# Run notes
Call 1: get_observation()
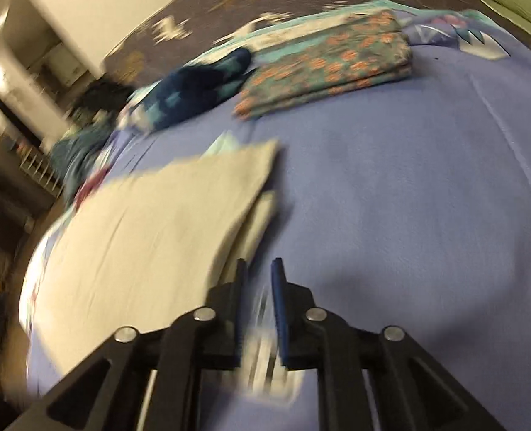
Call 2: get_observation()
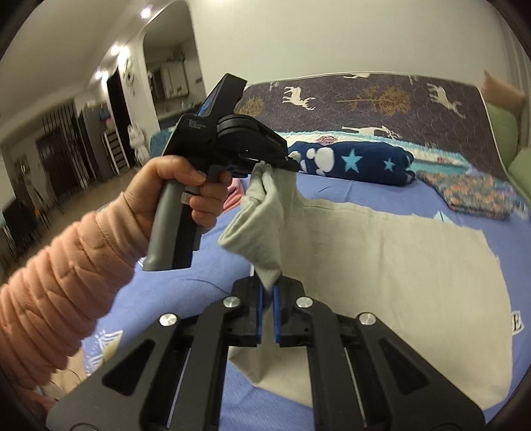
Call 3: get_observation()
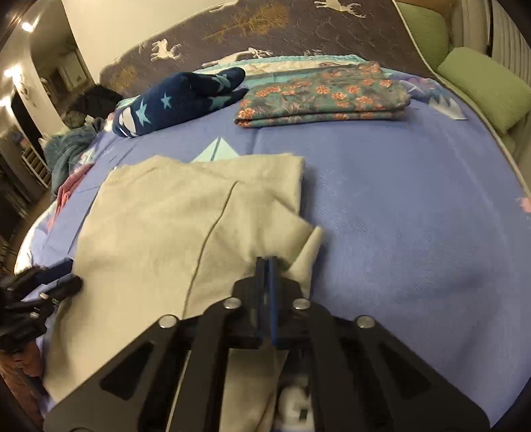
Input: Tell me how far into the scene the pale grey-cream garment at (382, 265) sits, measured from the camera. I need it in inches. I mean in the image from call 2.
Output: 8.5 inches
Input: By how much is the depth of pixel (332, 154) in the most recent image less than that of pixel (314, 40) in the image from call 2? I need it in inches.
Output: 33.4 inches
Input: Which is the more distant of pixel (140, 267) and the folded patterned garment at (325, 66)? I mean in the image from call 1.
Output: the folded patterned garment at (325, 66)
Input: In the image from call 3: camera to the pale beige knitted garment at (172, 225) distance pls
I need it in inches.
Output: 5.6 inches
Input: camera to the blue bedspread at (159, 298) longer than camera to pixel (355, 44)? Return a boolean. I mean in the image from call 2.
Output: false
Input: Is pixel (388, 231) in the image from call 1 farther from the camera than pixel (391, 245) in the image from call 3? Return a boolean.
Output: true
